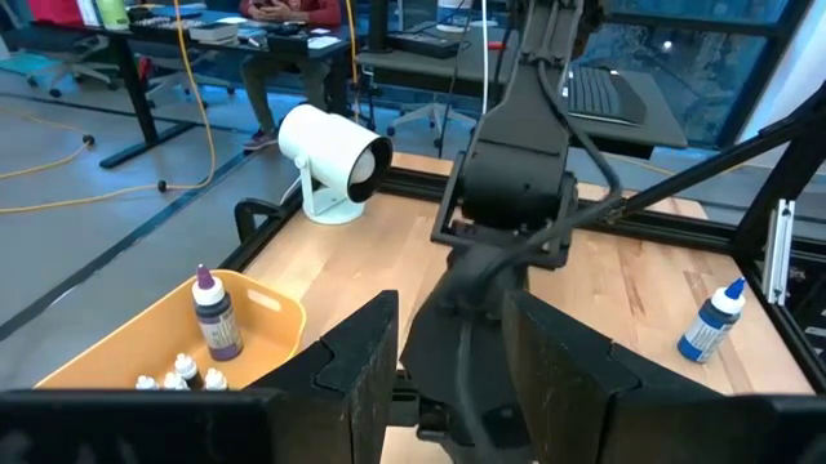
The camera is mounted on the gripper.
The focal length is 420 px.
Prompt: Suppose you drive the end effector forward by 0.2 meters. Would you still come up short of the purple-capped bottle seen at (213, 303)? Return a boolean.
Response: true

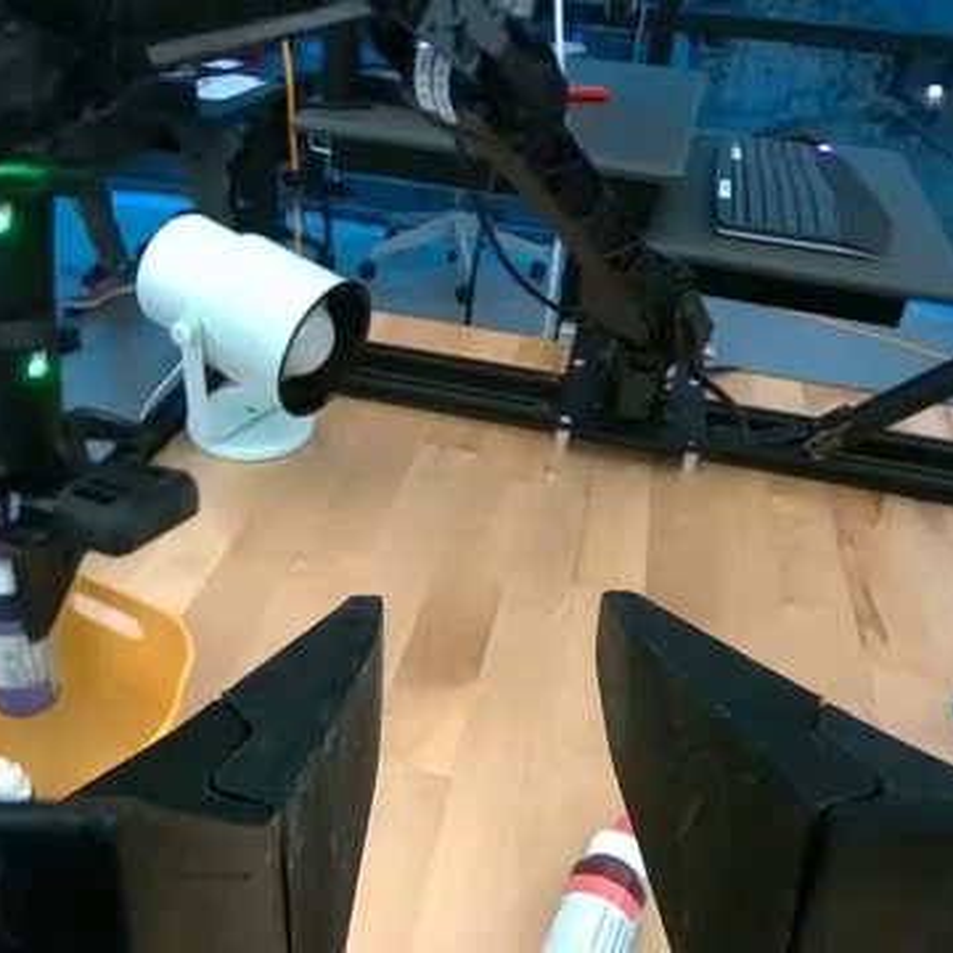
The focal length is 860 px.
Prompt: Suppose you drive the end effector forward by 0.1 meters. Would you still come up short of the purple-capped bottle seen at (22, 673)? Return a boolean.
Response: true

